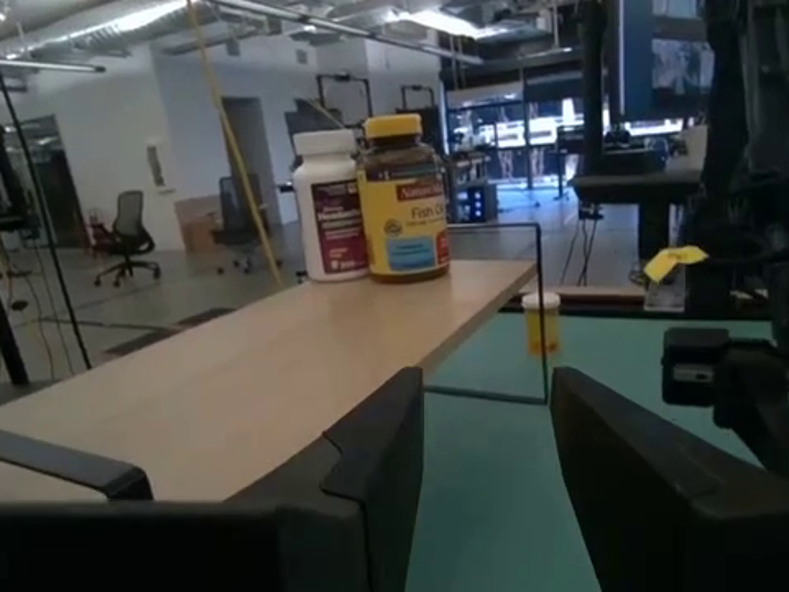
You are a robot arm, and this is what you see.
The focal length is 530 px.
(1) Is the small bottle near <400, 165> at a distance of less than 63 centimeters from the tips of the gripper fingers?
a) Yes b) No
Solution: a
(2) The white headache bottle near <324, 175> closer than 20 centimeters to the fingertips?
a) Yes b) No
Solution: b
